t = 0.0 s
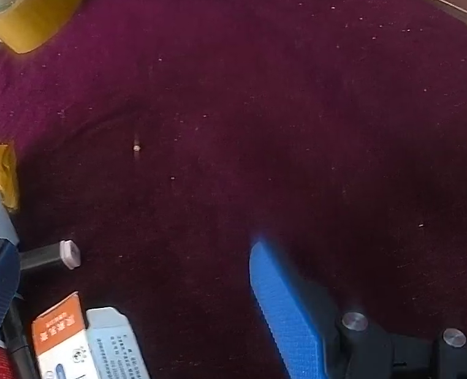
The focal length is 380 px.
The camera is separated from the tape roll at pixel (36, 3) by 10.8in.
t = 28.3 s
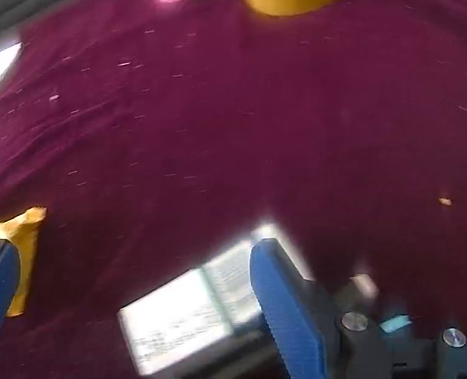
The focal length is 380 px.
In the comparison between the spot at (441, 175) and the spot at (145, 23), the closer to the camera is the spot at (441, 175).
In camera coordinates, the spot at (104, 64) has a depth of 15.6in.
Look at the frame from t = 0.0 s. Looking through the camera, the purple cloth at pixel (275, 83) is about 6.7in away.
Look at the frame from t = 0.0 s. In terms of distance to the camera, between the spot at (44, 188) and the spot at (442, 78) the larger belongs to the spot at (44, 188).
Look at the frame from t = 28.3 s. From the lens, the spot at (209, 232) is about 9.0in away.
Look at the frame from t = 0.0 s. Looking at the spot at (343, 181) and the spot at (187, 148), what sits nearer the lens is the spot at (343, 181).
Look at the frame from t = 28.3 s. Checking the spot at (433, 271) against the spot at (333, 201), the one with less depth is the spot at (433, 271).
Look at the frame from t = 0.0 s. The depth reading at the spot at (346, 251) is 5.0in.
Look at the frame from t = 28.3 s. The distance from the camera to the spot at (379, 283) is 7.0in.
